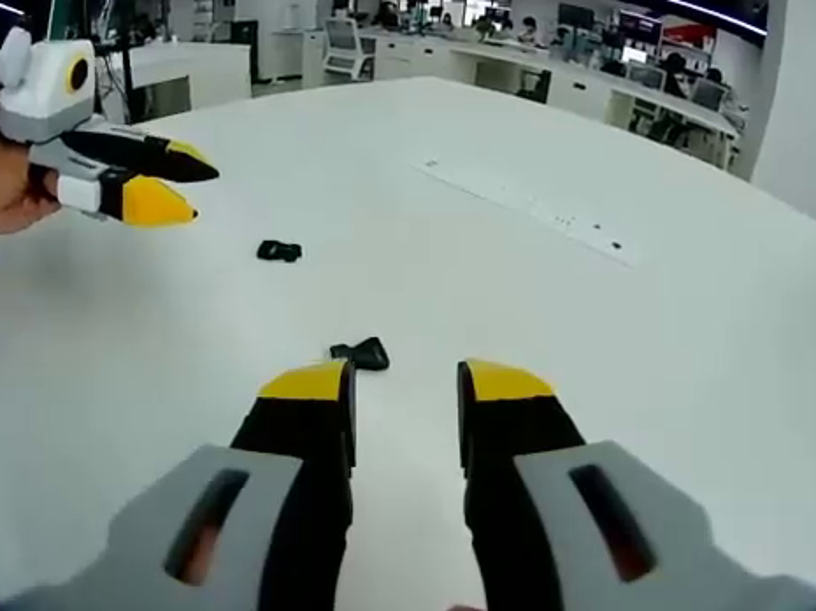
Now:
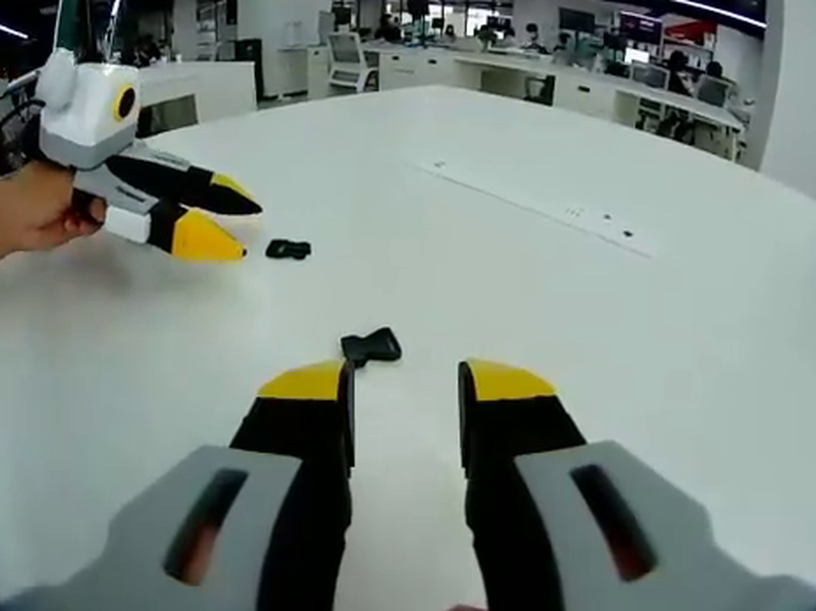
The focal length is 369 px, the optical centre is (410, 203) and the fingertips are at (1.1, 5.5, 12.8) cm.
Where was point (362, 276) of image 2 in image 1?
[352, 280]
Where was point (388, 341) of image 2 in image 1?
[375, 351]
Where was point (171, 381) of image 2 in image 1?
[162, 384]
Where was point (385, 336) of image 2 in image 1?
[373, 345]
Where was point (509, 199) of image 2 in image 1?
[500, 203]
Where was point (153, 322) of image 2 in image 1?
[142, 323]
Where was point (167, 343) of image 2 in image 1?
[157, 347]
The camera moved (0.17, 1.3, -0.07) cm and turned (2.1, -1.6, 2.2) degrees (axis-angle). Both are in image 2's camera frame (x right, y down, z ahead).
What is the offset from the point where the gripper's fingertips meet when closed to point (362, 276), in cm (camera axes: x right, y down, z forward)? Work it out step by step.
Same point in image 1: (352, 280)
Lens distortion: small
Corrected for the turn = (352, 280) rotated by (-2.1, 1.6, -2.2) degrees = (365, 296)
Parallax in y = 296 - 276 = 20 px
Pixels from centre = 296 - 203 = 93 px
Depth = (focal length × move down - pixels from centre × move ahead) / parallax = (369 × 1.3 - 93 × (-0.07)) / 20 = (479.7 - (-6.51)) / 20 = 486.21 / 20 = 24.3 cm
Right of the camera ≈ -3.2 cm
Down from the camera ≈ 5.0 cm
From the fingertips = (right, down, depth) - fingertips = (-3.2, 5.0, 24.3) - (1.1, 5.5, 12.8) = (-4.3, -0.5, 11.5) cm
Would the fingertips close on that exact spot? no
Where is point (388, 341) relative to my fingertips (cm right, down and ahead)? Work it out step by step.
Same point in image 1: (375, 351)
Lens distortion: small
Corrected for the turn = (375, 351) rotated by (-2.1, 1.6, -2.2) degrees = (391, 368)
Parallax in y = 368 - 341 = 27 px
Pixels from centre = 368 - 203 = 165 px
Depth = (focal length × move down - pixels from centre × move ahead) / parallax = (369 × 1.3 - 165 × (-0.07)) / 27 = (479.7 - (-11.55)) / 27 = 491.25 / 27 = 18.2 cm
Right of the camera ≈ -1.1 cm
Down from the camera ≈ 7.2 cm
From the fingertips = (right, down, depth) - fingertips = (-1.1, 7.2, 18.2) - (1.1, 5.5, 12.8) = (-2.2, 1.7, 5.4) cm
Would the fingertips close on that exact spot? no
